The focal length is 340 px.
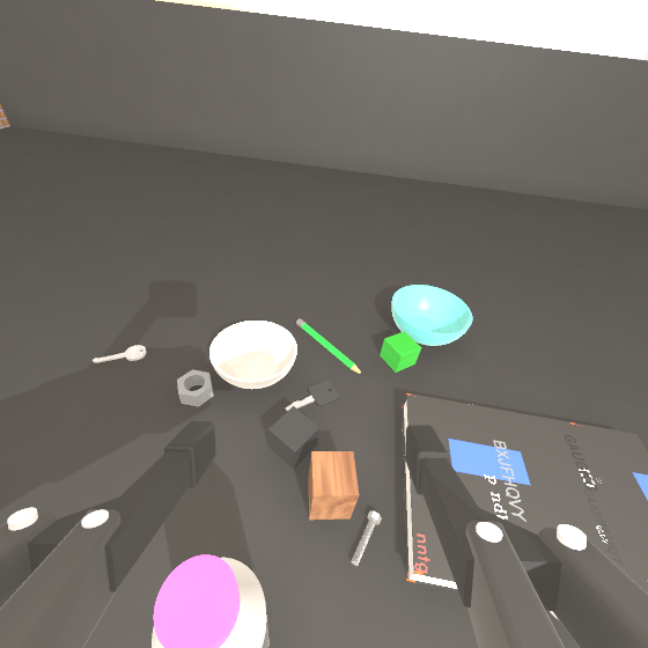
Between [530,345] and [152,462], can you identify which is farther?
[530,345]

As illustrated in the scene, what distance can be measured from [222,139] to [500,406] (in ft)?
3.137

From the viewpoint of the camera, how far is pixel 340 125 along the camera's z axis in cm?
89.8

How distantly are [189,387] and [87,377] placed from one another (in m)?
0.109

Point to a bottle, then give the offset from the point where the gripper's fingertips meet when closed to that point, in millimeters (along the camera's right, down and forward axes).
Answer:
(211, 606), offset (-37, 67, 14)

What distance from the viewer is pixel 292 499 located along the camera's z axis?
0.959 feet

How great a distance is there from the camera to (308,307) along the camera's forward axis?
1.608 feet

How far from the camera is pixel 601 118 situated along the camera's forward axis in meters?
0.830

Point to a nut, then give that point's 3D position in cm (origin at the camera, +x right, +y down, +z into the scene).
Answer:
(191, 382), at (-14.1, 6.2, 36.5)

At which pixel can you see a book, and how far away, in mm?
(531, 481), 300 mm

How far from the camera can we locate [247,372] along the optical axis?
0.386m

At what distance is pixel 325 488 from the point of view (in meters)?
0.255

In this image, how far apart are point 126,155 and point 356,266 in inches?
28.86

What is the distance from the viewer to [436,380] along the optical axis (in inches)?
16.09

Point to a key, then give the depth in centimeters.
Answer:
[317,396], 37.1 centimeters

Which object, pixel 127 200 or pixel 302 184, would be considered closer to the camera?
pixel 127 200

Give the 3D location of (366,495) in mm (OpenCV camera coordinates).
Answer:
(37, 150, 300)

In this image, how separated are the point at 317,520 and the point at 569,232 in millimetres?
844

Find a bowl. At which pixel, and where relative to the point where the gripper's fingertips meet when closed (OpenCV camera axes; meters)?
(253, 353), offset (-0.078, -0.004, 0.293)

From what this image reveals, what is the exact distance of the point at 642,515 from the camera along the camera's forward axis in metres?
0.287

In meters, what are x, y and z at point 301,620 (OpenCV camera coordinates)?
(-0.015, 0.202, 0.234)

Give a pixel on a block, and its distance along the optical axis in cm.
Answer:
(332,485), 25.8 cm

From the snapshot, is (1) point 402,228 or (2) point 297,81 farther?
(2) point 297,81
